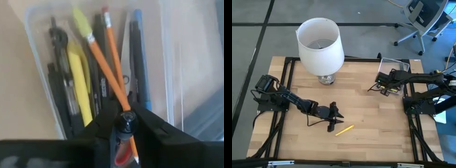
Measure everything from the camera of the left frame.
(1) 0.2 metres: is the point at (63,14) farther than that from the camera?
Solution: no
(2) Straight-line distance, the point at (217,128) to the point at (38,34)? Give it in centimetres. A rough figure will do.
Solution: The distance of the point at (217,128) from the point at (38,34) is about 30 centimetres.
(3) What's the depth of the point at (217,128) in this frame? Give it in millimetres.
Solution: The camera is separated from the point at (217,128) by 257 millimetres.
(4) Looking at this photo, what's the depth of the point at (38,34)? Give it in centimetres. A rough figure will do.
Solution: The point at (38,34) sits 13 centimetres from the camera.
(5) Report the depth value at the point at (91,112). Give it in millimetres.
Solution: From where the picture was taken, the point at (91,112) is about 151 millimetres away.
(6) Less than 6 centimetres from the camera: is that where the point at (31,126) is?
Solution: no
